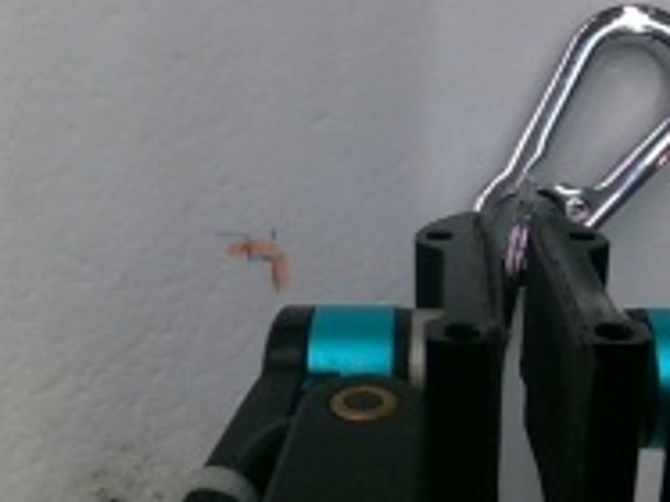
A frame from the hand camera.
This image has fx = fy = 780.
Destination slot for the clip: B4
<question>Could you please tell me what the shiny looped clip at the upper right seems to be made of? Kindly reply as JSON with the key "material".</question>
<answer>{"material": "metal"}</answer>
<question>What's the z-distance of the surface at (137, 177) from the camera?</question>
<answer>About 5 inches</answer>
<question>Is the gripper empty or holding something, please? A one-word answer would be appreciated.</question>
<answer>Holding</answer>
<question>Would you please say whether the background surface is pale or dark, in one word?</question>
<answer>Pale</answer>
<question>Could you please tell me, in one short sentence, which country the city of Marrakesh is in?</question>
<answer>Marrakesh is in Morocco.</answer>
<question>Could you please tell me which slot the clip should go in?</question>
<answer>The clip should go in slot B4.</answer>
<question>The surface at (66, 127) — depth?</question>
<answer>About 5 inches</answer>
